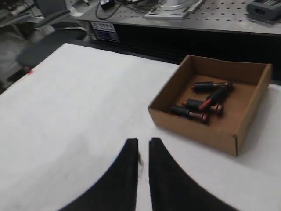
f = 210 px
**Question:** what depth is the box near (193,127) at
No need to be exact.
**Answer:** approx. 356 mm

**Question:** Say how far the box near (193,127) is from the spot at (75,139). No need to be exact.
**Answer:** approx. 259 mm

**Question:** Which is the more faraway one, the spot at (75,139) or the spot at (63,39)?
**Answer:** the spot at (63,39)

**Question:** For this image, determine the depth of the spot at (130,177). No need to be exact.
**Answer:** approx. 87 mm

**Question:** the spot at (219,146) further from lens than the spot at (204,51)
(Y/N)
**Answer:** N

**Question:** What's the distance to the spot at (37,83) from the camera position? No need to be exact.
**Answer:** approx. 707 mm

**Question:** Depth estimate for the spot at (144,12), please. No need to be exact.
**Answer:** approx. 695 mm

